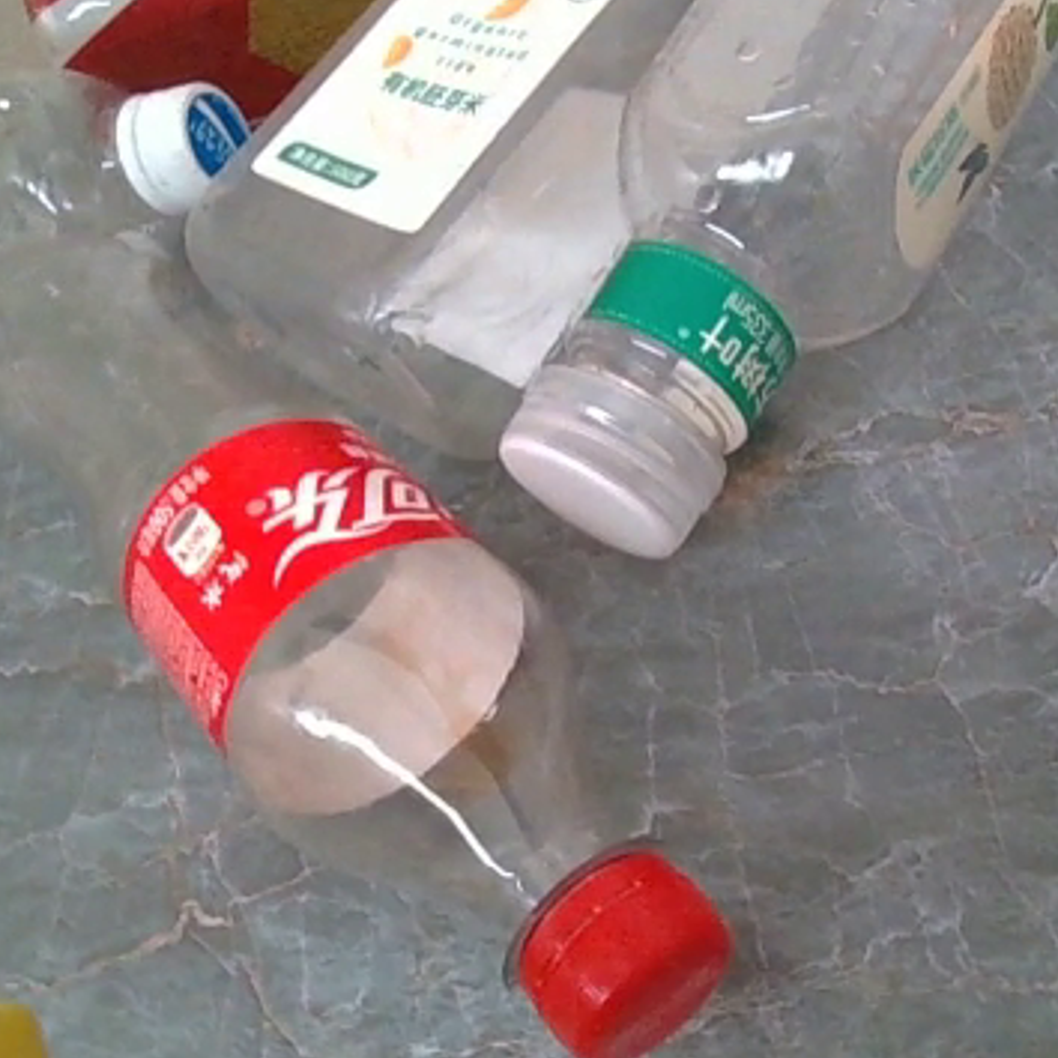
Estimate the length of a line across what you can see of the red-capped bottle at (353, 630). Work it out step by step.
Actual size ≈ 5.5 cm
Edge pixels: (210, 729), (479, 544)
Size in the image = sqrt((479 - 210)^2 + (729 - 544)^2) = 326 px
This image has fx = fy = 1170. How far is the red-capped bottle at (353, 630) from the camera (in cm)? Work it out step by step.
Depth = focal length * actual size / size in the image = 1170 * 5.5 / 326 = 19.7 cm
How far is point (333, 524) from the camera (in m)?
0.199
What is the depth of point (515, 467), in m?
0.221
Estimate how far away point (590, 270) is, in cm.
23.7
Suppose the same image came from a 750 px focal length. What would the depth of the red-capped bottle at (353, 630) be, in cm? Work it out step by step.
Depth = focal length * actual size / size in the image = 750 * 5.5 / 326 = 12.7 cm
